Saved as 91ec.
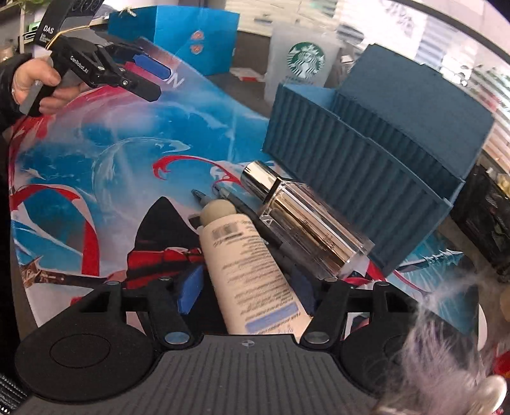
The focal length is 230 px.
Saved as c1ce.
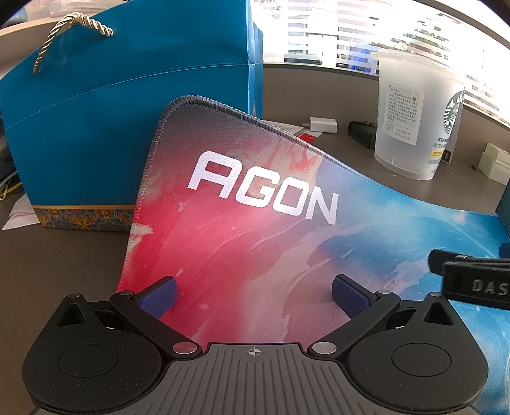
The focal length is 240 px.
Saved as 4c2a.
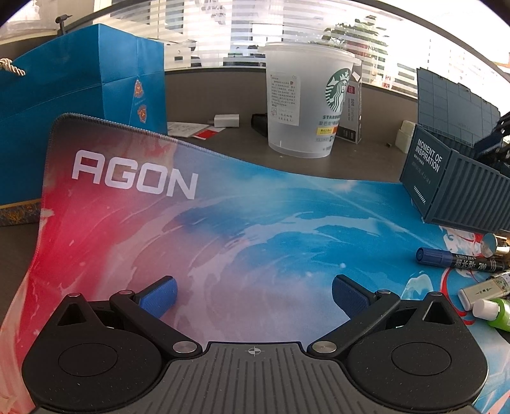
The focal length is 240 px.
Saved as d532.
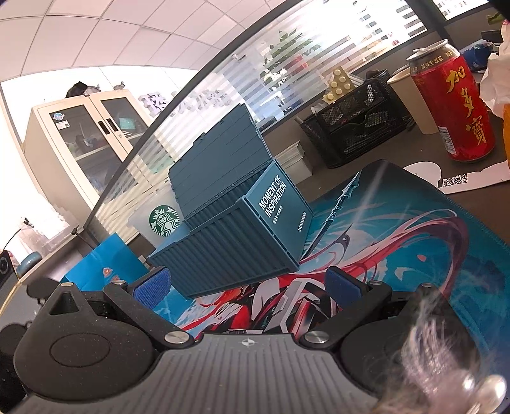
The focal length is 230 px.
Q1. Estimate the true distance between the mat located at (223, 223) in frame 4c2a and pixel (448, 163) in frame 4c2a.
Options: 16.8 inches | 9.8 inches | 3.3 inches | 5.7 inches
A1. 9.8 inches

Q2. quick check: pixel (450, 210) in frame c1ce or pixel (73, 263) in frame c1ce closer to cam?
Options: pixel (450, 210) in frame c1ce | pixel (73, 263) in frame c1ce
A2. pixel (73, 263) in frame c1ce

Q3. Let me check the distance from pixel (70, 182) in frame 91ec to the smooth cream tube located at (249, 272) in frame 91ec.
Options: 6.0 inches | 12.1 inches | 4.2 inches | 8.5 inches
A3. 8.5 inches

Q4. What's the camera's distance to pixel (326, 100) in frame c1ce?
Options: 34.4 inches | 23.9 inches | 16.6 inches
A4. 16.6 inches

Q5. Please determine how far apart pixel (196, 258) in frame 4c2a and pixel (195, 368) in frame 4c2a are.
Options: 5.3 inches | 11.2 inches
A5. 5.3 inches

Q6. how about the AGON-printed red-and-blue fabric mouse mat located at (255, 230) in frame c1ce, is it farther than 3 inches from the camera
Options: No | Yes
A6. Yes

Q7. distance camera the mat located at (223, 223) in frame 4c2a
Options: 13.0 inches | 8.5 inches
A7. 8.5 inches

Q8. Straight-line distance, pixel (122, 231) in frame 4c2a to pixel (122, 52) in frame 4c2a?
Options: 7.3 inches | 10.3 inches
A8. 7.3 inches

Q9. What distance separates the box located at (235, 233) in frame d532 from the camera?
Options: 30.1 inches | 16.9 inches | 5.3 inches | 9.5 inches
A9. 9.5 inches

